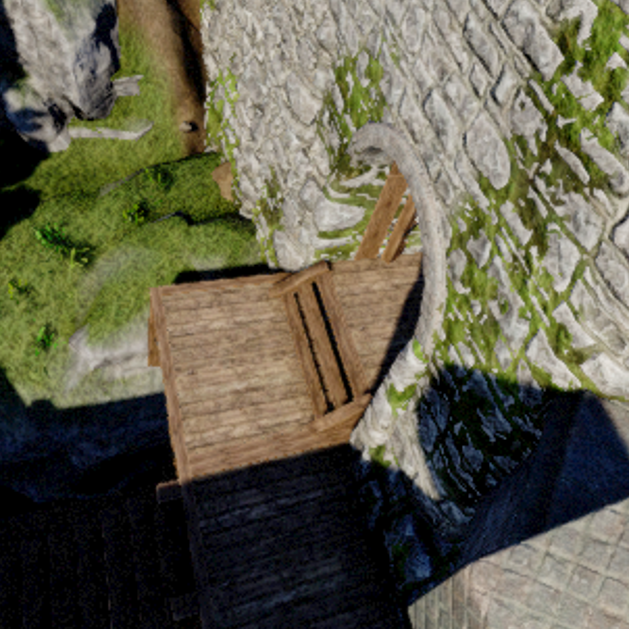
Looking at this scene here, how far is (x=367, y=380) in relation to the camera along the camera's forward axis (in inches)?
413

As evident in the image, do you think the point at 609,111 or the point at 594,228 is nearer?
the point at 609,111

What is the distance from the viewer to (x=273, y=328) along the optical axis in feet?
37.1

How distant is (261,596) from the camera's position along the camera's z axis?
9.18 m

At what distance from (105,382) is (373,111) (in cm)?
722

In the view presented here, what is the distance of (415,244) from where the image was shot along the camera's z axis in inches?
466

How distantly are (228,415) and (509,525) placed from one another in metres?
5.14

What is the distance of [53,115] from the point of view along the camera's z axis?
42.8 ft

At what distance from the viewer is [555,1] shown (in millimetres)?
5075

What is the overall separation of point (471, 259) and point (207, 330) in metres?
5.35

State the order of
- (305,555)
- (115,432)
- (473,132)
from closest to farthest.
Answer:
1. (473,132)
2. (305,555)
3. (115,432)

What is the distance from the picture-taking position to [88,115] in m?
13.0

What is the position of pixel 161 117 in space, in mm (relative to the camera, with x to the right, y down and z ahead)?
(-3055, -4082, 13681)

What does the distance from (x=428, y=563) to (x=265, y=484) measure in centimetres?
250

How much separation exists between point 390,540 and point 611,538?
5521mm

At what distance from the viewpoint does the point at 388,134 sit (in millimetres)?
8152

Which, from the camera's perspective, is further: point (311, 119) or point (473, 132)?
point (311, 119)

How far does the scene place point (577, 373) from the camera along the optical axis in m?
5.70

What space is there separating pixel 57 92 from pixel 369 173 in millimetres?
6578

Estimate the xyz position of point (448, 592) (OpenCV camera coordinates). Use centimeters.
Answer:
(89, 174, 445)

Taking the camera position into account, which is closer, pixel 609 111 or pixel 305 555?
pixel 609 111

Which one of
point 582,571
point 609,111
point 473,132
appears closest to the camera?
point 582,571

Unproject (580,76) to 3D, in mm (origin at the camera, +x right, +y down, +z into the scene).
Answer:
(2147, -1930, 4948)
